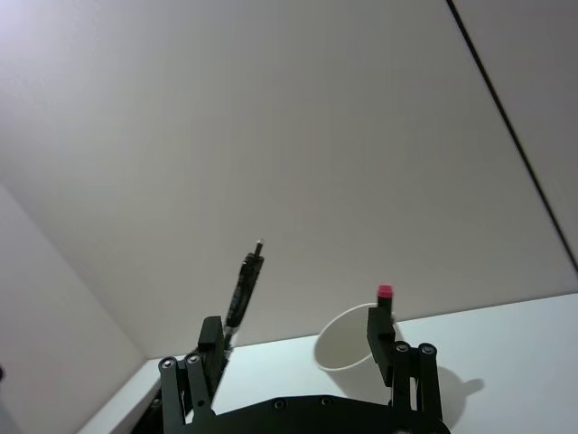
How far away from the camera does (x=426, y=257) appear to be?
42.8 cm

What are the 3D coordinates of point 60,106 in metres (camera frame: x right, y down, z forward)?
(-0.363, -0.179, 0.566)

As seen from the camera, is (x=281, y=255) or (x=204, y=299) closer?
(x=281, y=255)

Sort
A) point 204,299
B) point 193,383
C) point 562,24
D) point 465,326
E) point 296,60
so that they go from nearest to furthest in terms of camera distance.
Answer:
1. point 193,383
2. point 562,24
3. point 296,60
4. point 465,326
5. point 204,299

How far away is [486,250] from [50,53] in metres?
0.643

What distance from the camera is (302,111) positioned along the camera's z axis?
1.303ft

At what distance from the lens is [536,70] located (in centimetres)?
28.7

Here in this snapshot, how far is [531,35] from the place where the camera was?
0.909 feet

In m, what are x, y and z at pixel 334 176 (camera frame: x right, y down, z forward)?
(0.058, -0.048, 0.424)

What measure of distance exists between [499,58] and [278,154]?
0.803ft

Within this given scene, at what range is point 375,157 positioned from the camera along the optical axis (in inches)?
15.32

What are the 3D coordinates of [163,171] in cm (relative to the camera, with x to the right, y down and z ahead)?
(-18.8, -7.1, 54.6)

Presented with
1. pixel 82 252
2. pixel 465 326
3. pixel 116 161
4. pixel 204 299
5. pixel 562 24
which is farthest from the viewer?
pixel 82 252

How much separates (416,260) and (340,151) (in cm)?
16.5

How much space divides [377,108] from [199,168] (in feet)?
0.884

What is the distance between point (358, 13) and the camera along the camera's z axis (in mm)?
321

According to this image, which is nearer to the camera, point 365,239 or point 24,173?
point 365,239

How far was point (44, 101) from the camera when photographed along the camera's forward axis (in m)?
0.577

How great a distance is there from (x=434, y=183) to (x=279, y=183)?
0.189 m

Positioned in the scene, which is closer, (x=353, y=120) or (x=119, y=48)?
(x=353, y=120)

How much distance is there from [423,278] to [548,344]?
141mm

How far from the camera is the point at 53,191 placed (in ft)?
2.367

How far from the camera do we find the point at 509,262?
38.5 cm
